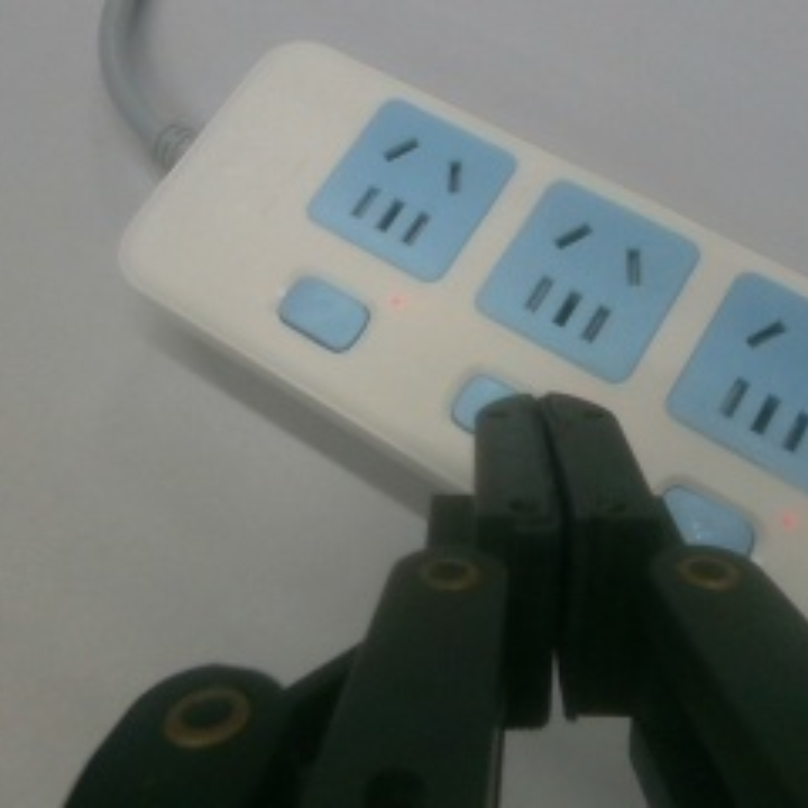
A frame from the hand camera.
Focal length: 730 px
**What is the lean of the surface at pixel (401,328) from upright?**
89 deg

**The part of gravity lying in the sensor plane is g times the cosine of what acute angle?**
72 deg

